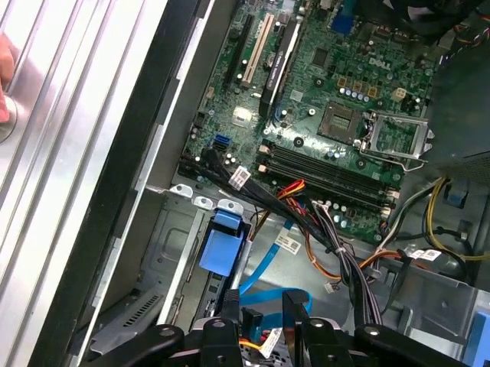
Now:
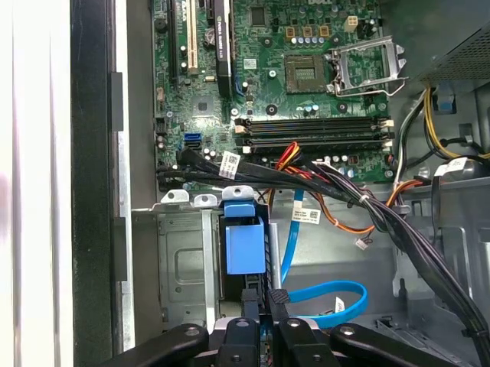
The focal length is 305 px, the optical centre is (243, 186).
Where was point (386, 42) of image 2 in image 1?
[421, 123]
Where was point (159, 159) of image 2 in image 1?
[187, 147]
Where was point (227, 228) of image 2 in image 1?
[213, 230]
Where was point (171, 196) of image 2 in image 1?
[179, 188]
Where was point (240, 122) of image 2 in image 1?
[266, 143]
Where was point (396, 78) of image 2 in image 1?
[417, 158]
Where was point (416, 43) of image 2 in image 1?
[447, 135]
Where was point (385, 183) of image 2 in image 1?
[371, 244]
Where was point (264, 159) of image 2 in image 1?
[274, 182]
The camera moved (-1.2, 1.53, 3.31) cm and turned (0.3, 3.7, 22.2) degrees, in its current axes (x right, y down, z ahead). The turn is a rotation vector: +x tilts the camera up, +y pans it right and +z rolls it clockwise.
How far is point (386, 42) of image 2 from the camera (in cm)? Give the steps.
Match in image 1: (421, 123)
Lens distortion: small
Without the rotation = (421, 123) rotated by (-0.3, -3.7, -22.2) degrees = (361, 70)
Parallax in y = 70 - 42 = 28 px
Pixels from centre = 70 - 186 = -116 px
Depth = (focal length * move down - pixels from centre * move ahead) / parallax = (305 * 1.53 - (-116) * 3.31) / 28 = (466.65 - (-383.96)) / 28 = 850.61 / 28 = 30.4 cm
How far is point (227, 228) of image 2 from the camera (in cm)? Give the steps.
Match in image 1: (213, 230)
Lens distortion: small
Without the rotation = (213, 230) rotated by (-0.3, -3.7, -22.2) degrees = (213, 244)
Parallax in y = 244 - 228 = 16 px
Pixels from centre = 244 - 186 = 58 px
Depth = (focal length * move down - pixels from centre * move ahead) / parallax = (305 * 1.53 - 58 * 3.31) / 16 = (466.65 - 191.98) / 16 = 274.67 / 16 = 17.2 cm
